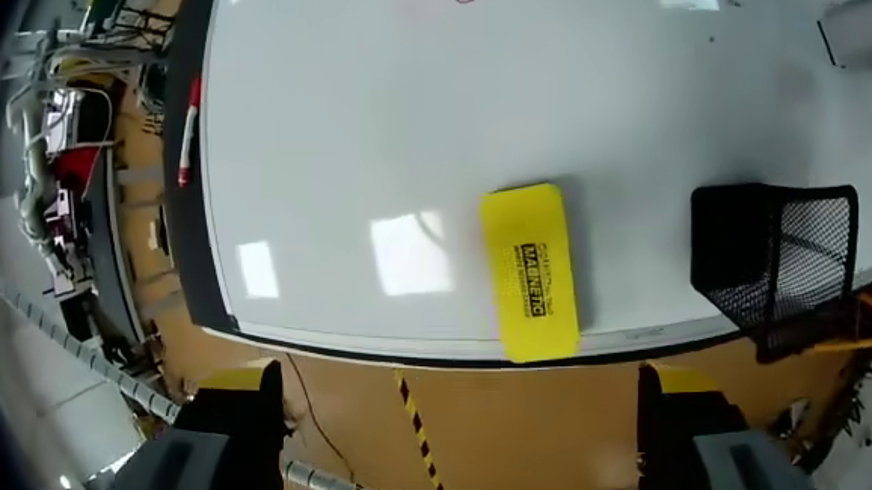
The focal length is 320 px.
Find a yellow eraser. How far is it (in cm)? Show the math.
Position in the image: (524, 222)
Edges: (494, 280), (570, 267)
Apparent span = √((570 - 494)² + (280 - 267)²) = 77 px
Real span ≈ 4.6 cm
Distance from the camera = focal length × real span / apparent span = 320 × 4.6 / 77 = 19.1 cm
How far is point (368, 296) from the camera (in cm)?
24.6
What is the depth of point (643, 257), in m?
0.19
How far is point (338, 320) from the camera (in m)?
0.26
